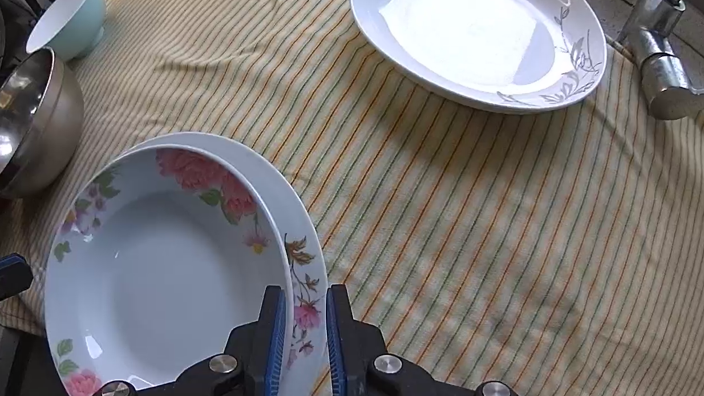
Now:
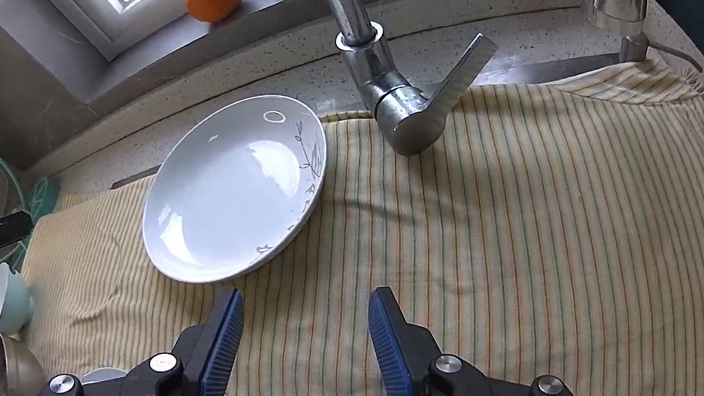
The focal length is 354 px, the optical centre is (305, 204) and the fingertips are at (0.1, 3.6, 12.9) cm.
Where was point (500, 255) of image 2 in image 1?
[680, 251]
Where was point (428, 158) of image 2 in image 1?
[660, 128]
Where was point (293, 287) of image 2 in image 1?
[524, 156]
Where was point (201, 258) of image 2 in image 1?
[422, 58]
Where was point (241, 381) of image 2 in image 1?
[419, 234]
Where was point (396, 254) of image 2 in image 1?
[621, 190]
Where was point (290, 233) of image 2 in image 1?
[548, 107]
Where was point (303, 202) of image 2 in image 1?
[558, 82]
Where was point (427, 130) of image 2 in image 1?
[674, 109]
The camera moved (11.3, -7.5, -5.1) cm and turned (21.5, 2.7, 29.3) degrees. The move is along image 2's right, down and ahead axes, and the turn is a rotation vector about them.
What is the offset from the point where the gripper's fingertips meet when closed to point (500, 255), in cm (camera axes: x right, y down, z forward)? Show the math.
Match in image 1: (680, 251)
Lens distortion: too large to triangulate
Depth: about 19.0 cm
Right of the camera: about 11.9 cm
Down from the camera: about 3.1 cm
Offset = (right, down, depth) - fingertips = (11.9, 3.1, 19.0) - (0.1, 3.6, 12.9) = (11.8, -0.5, 6.1) cm
Between the fingers? no
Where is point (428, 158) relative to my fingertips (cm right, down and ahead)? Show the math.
Match in image 1: (660, 128)
Lens distortion: too large to triangulate
Depth: about 24.0 cm
Right of the camera: about 8.8 cm
Down from the camera: about -3.3 cm
Offset = (right, down, depth) - fingertips = (8.8, -3.3, 24.0) - (0.1, 3.6, 12.9) = (8.7, -6.9, 11.1) cm
Between the fingers? no
